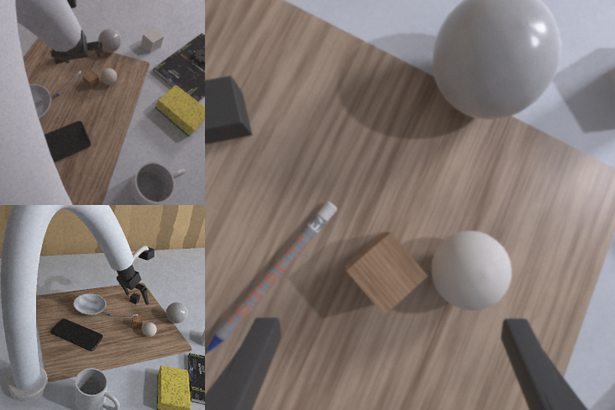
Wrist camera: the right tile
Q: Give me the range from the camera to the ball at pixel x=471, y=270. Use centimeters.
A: 18.3 centimeters
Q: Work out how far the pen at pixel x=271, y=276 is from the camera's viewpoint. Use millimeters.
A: 195 millimeters
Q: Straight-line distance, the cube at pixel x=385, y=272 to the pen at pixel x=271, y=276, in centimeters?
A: 6.3 centimeters
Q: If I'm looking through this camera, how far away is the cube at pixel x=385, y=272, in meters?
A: 0.186 meters
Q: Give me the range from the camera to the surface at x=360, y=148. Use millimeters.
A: 218 millimeters
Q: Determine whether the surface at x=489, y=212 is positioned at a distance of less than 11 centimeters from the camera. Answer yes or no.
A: No
